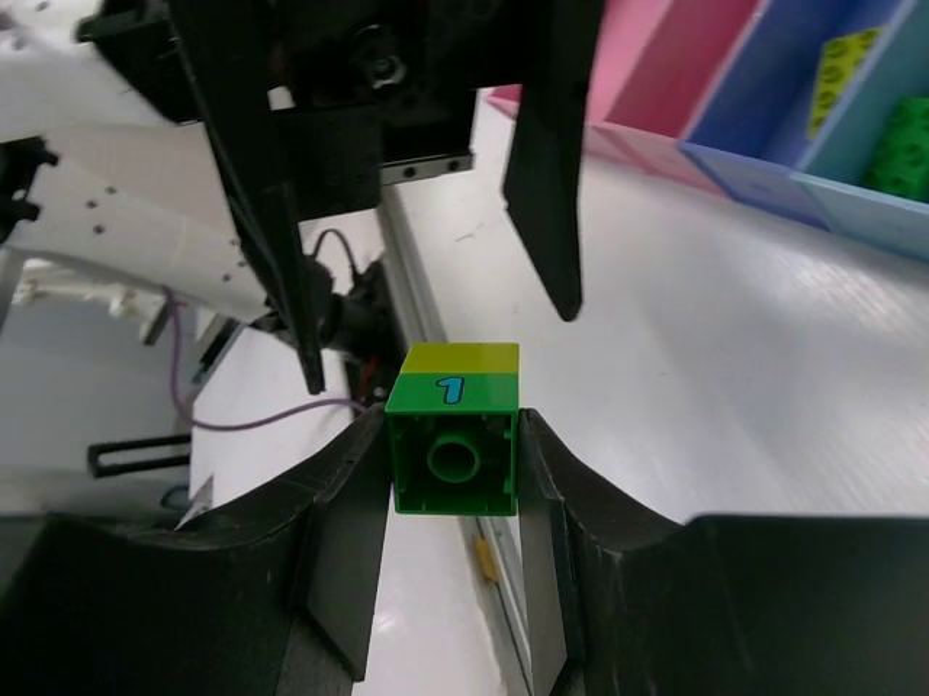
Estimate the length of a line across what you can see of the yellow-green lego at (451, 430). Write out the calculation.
Real size: about 4.8 cm
Edge pixels: (451, 344), (451, 514)
Apparent size = 514 - 344 = 170 px
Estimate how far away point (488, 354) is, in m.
0.161
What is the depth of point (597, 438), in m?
0.401
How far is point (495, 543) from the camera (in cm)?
44.2
